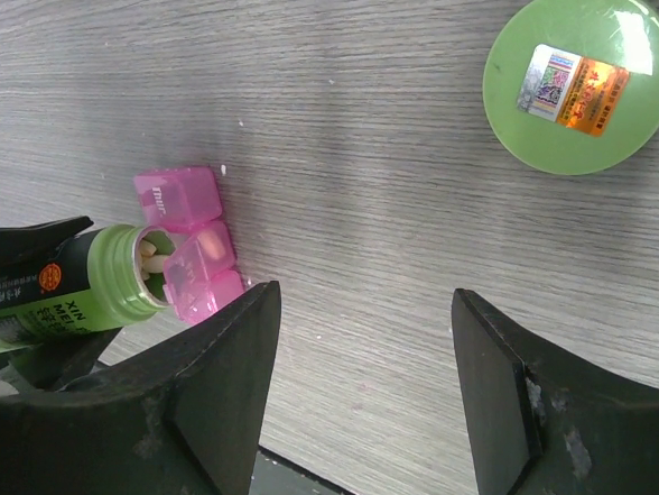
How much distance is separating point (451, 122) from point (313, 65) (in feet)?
0.203

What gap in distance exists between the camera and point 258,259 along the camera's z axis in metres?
0.257

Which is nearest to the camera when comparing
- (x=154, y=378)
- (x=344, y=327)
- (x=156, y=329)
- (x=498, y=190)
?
(x=154, y=378)

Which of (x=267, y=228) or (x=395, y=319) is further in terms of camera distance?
(x=267, y=228)

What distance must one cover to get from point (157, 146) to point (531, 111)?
206 mm

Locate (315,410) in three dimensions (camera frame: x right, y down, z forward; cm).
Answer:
(-0.7, 9.2, 27.7)

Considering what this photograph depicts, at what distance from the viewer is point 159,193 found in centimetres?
24.4

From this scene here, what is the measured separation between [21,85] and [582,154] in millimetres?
350

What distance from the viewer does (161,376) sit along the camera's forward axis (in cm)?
8.2

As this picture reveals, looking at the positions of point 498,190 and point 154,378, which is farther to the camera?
point 498,190

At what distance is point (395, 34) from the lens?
16.6 cm

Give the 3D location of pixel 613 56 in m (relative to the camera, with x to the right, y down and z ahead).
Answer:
(0.071, -0.048, 0.115)

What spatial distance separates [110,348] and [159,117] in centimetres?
22.8

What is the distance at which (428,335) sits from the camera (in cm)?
20.7

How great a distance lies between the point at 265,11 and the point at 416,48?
0.227 feet

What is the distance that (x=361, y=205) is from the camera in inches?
7.99

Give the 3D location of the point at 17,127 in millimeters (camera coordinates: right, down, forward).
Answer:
(-220, -85, 360)

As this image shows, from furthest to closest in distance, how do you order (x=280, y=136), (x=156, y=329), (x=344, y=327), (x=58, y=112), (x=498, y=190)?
(x=156, y=329)
(x=58, y=112)
(x=344, y=327)
(x=280, y=136)
(x=498, y=190)

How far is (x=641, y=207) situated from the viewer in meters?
0.139

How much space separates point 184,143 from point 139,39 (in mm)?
54

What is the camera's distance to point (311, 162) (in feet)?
0.691

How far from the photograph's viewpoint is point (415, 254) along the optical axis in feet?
0.643

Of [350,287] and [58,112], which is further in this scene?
[58,112]
